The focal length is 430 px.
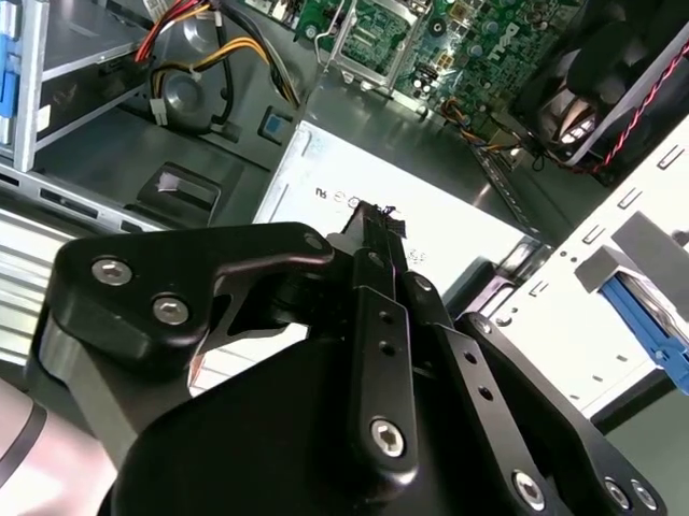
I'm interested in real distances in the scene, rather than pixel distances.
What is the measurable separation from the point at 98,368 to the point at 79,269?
17mm

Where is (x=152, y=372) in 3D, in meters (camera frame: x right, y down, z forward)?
(-0.032, 0.019, 0.070)

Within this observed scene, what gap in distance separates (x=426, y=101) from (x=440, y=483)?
0.959 ft

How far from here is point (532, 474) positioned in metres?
0.068

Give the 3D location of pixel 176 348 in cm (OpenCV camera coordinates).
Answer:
(-2.7, 1.5, 6.8)

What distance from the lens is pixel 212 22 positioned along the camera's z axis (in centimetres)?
29.8

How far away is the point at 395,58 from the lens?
11.57 inches

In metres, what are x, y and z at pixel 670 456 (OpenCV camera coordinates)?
(1.222, 0.750, 1.577)

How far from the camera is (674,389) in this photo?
1.620m

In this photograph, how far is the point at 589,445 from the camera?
85 mm

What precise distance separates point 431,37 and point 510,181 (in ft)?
0.371

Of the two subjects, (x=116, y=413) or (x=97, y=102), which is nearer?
(x=116, y=413)

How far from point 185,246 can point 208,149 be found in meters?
0.272

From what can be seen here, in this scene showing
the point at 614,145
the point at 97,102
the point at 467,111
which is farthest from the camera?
the point at 467,111

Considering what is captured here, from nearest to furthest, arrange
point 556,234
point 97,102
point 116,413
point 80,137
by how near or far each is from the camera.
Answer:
point 116,413
point 556,234
point 97,102
point 80,137

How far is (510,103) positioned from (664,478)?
1940 mm

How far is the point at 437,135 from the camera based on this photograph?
0.973 ft

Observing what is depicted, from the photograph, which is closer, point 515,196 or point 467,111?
point 515,196

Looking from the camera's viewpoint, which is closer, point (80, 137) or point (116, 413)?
point (116, 413)

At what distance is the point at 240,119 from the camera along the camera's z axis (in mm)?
335

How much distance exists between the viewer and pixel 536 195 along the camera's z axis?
26.7cm

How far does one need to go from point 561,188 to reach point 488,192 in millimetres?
43

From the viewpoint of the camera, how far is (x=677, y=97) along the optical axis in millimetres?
174
